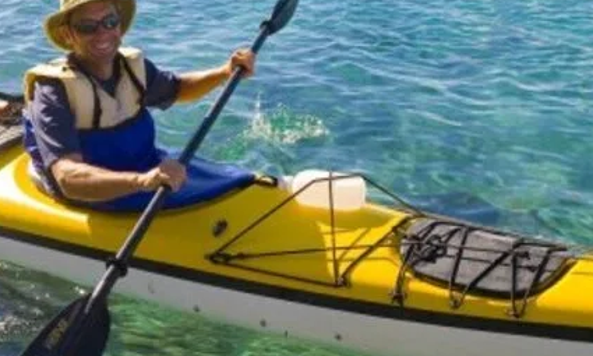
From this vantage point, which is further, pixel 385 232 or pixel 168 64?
pixel 168 64

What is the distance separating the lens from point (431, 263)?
4391 mm

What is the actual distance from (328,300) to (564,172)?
3769 mm

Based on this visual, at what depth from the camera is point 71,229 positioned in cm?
497

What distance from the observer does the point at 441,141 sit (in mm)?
8046

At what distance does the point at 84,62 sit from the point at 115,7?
361 mm

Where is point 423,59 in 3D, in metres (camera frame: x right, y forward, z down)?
(1.76, 11.17, -1.65)

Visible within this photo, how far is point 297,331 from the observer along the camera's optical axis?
15.3 feet

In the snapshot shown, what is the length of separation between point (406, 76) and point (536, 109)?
1902 millimetres

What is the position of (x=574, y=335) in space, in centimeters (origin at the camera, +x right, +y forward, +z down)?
(132, 397, 74)

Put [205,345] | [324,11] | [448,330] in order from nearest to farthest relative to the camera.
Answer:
1. [448,330]
2. [205,345]
3. [324,11]

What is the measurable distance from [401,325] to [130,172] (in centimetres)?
184

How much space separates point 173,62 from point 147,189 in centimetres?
713

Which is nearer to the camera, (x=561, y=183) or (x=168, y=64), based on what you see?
(x=561, y=183)

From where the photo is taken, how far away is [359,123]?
8607mm

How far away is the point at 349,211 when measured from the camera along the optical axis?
4.89 m

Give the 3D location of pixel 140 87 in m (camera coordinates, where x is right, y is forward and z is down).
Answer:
(-0.95, 4.90, -0.56)

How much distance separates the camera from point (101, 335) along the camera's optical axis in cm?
419

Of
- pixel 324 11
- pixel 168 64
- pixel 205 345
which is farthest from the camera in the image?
pixel 324 11

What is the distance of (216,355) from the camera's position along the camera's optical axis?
495cm

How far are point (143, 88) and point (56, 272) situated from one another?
1.40 m

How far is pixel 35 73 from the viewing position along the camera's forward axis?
182 inches

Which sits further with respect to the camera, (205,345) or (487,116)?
(487,116)
